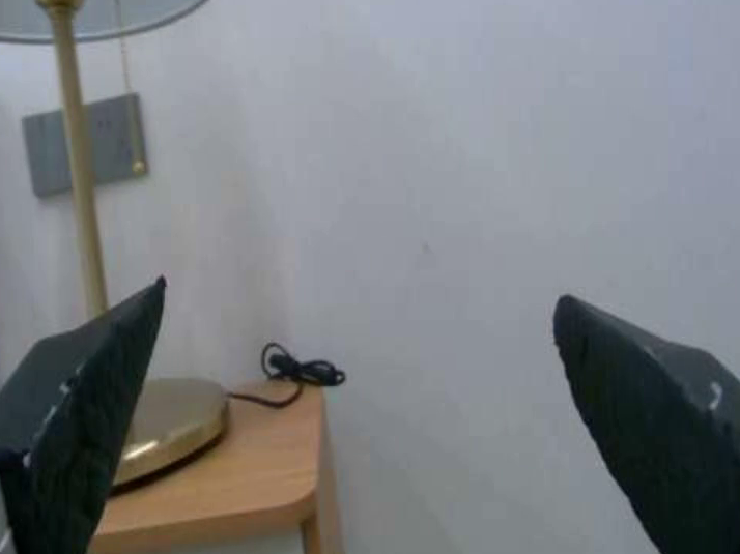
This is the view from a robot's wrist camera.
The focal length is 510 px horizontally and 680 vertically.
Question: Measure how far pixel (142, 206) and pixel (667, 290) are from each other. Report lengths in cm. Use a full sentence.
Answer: As the crow flies, pixel (142, 206) to pixel (667, 290) is 76.9 cm.

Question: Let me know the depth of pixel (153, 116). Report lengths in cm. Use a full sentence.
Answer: Measured from the camera, pixel (153, 116) is 71.4 cm away.

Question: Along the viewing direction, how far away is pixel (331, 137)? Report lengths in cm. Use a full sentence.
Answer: The estimated depth of pixel (331, 137) from the camera is 73.5 cm.

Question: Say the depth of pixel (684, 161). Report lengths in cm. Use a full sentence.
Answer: Pixel (684, 161) lies at roughly 77.4 cm from the camera.

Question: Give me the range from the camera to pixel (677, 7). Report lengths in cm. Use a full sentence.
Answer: Pixel (677, 7) lies at roughly 76.1 cm from the camera.

